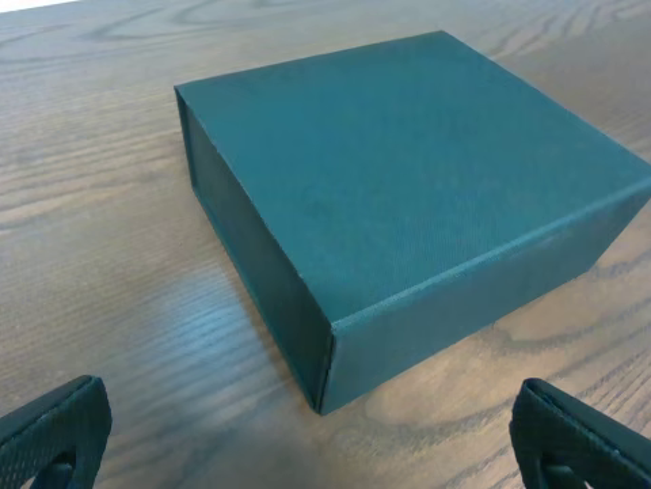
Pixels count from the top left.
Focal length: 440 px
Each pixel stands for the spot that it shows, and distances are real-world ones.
- distance between pixel (143, 266) and pixel (213, 285): 4.6 centimetres
- pixel (45, 375) distance from lens: 21.3 centimetres
- pixel (137, 113) depth: 36.5 centimetres
- pixel (266, 408) / pixel (118, 427) distance: 7.0 centimetres
- distance between pixel (45, 375) and pixel (437, 454): 19.6 centimetres
- lens-to-pixel (437, 454) distance: 21.0 centimetres
